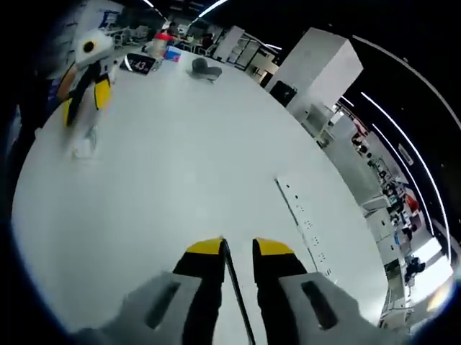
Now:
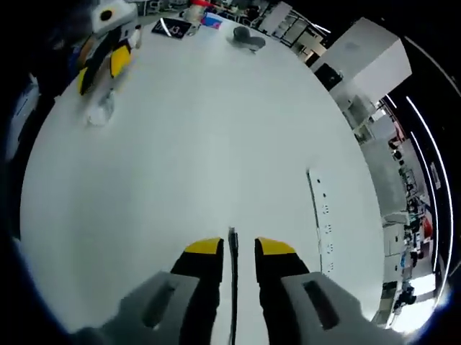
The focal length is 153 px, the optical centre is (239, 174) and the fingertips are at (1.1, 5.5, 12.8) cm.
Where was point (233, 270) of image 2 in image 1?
[231, 272]
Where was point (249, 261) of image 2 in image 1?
[246, 262]
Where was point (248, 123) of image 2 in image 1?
[216, 146]
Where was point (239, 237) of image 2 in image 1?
[227, 243]
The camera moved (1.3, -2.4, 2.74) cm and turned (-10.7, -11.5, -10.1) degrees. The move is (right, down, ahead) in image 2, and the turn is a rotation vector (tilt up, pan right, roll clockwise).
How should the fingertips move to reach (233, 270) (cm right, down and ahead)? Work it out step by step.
Match in image 1: (231, 272)
Lens distortion: large, but it mostly cancels out here
Corrected for the turn = (231, 272) rotated by (10.7, 11.5, 10.1) degrees = (248, 236)
Disparity in y = 236 - 270 = -34 px
Pixels from centre = 236 - 174 = 62 px
Depth = (focal length * move down - pixels from centre * move ahead) / disparity = (153 * (-2.4) - 62 * 2.74) / (-34) = (-367.2 - 169.88) / (-34) = -537.08 / (-34) = 15.8 cm
Right of the camera ~ -0.7 cm
Down from the camera ~ 11.8 cm
Offset = (right, down, depth) - fingertips = (-0.7, 11.8, 15.8) - (1.1, 5.5, 12.8) = (-1.8, 6.3, 3.0) cm
Is that point where the fingertips would close? no
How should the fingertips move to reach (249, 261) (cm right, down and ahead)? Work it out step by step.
Match in image 1: (246, 262)
Lens distortion: large, but it mostly cancels out here
Corrected for the turn = (246, 262) rotated by (10.7, 11.5, 10.1) degrees = (263, 231)
Disparity in y = 231 - 261 = -30 px
Pixels from centre = 231 - 174 = 57 px
Depth = (focal length * move down - pixels from centre * move ahead) / disparity = (153 * (-2.4) - 57 * 2.74) / (-30) = (-367.2 - 156.18) / (-30) = -523.38 / (-30) = 17.4 cm
Right of the camera ~ 1.4 cm
Down from the camera ~ 11.3 cm
Offset = (right, down, depth) - fingertips = (1.4, 11.3, 17.4) - (1.1, 5.5, 12.8) = (0.3, 5.8, 4.6) cm
Is that point where the fingertips would close? no
